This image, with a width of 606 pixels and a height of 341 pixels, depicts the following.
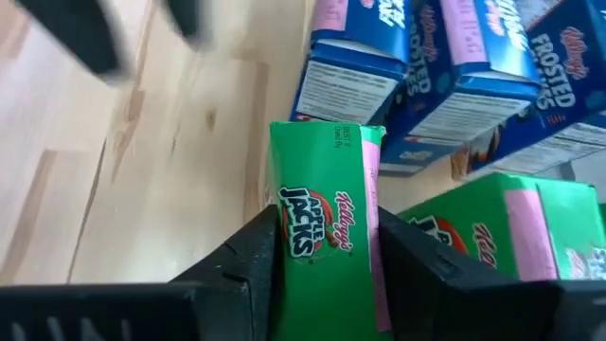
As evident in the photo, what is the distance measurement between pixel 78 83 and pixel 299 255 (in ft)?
0.941

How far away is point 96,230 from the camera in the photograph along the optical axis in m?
0.233

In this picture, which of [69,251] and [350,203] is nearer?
[350,203]

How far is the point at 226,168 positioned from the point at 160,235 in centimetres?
7.4

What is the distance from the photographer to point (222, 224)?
249 mm

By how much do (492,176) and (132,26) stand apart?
12.95 inches

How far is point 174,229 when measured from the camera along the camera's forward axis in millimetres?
242

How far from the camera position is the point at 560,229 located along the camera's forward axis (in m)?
0.103

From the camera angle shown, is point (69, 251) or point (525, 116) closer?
point (525, 116)

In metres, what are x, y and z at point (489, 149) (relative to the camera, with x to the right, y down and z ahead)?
(0.128, -0.013, 0.209)

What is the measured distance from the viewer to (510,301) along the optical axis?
0.043 meters

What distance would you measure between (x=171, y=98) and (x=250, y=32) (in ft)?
0.351

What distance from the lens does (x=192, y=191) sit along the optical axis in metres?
0.254

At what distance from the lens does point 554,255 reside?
0.100 meters

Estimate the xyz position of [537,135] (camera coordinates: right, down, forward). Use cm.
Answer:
(13.4, -1.9, 17.4)

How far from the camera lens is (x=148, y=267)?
231mm

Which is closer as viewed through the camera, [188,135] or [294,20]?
[188,135]

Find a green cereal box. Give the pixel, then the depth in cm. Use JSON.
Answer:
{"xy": [327, 223], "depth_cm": 8.7}
